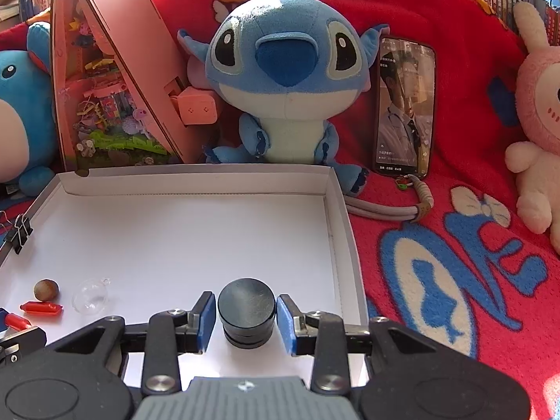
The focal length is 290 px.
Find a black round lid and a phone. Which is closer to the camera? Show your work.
Black round lid: at (247, 301), depth ≈ 16.5 cm
Phone: at (406, 64), depth ≈ 25.5 cm
Comparison: 16.5 < 25.5
Closer: black round lid
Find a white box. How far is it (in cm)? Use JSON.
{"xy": [171, 234], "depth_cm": 25.0}
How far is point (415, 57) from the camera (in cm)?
24.8
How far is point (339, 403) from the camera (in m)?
0.049
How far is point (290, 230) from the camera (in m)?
0.247
